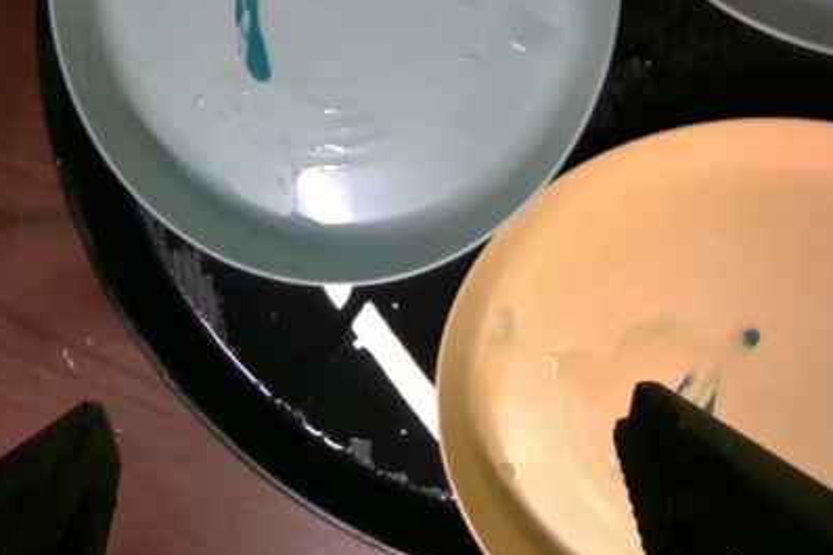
(1) If the end effector travels 2 in straight along where it's pointed, does it stop short of the yellow plate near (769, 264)?
Solution: yes
(2) How far to the side of the end effector does the yellow plate lie (inches)? Roughly is fine.
Solution: right 5 in
